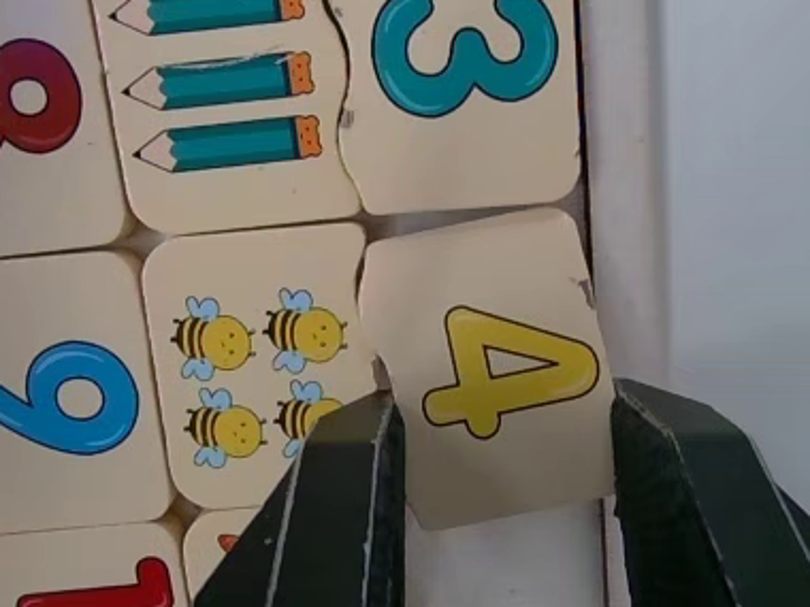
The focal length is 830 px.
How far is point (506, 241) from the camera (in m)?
0.104
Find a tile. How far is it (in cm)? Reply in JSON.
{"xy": [224, 60], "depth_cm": 10.2}
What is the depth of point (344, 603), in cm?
6.5
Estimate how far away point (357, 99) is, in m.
0.103
